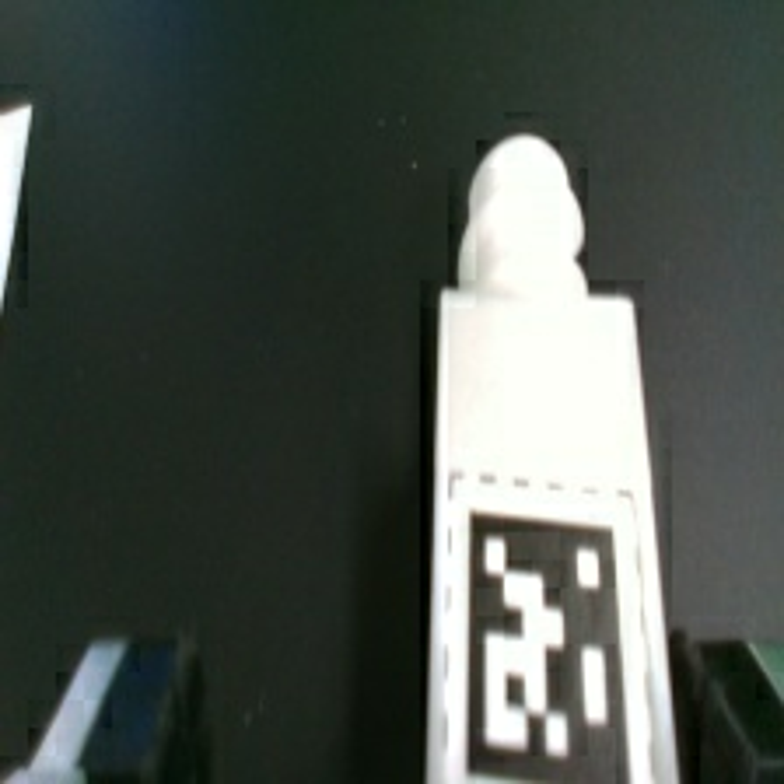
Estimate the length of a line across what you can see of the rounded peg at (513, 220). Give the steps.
True span ≈ 2.1 cm
Endpoints: (470, 220), (582, 220)
Span in pixels = 582 − 470 = 112 px
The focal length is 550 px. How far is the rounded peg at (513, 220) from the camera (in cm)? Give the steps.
Distance from the camera = focal length × true span ÷ span in pixels = 550 × 2.1 ÷ 112 = 10.3 cm
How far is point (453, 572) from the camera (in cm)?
7.5
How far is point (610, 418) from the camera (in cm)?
8.1
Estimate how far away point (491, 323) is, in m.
0.09
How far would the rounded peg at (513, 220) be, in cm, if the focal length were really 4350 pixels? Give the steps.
Distance from the camera = focal length × true span ÷ span in pixels = 4350 × 2.1 ÷ 112 = 81.6 cm
